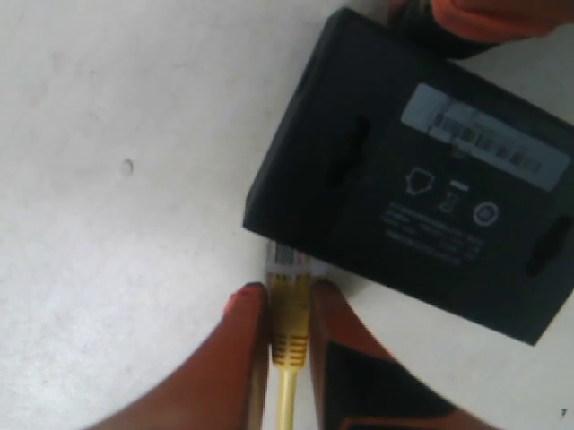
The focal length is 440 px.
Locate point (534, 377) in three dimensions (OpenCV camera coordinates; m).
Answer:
(0.081, 0.060, 0.146)

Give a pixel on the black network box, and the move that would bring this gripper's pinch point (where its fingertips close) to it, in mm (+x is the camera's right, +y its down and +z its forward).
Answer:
[422, 179], offset (29, -35, -22)

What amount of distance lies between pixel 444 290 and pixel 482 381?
0.063 metres

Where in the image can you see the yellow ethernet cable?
(289, 322)

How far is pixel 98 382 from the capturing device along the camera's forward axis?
138 mm

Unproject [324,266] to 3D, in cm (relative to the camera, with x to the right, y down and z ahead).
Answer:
(1.1, 2.1, 13.0)

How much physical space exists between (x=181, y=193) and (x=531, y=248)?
8.8 centimetres

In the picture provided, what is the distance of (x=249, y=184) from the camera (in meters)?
0.122

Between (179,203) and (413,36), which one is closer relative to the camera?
(413,36)

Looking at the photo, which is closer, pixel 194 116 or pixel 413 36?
pixel 413 36

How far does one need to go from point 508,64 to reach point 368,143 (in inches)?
1.95

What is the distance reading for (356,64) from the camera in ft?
0.297

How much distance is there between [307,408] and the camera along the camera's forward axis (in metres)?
0.144

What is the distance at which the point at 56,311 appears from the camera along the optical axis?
130 millimetres

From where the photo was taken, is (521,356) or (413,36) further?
(521,356)

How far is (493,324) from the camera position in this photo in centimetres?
10.8

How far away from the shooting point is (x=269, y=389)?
137 millimetres

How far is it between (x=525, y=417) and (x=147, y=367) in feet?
0.414

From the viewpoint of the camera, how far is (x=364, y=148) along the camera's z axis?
0.095 metres
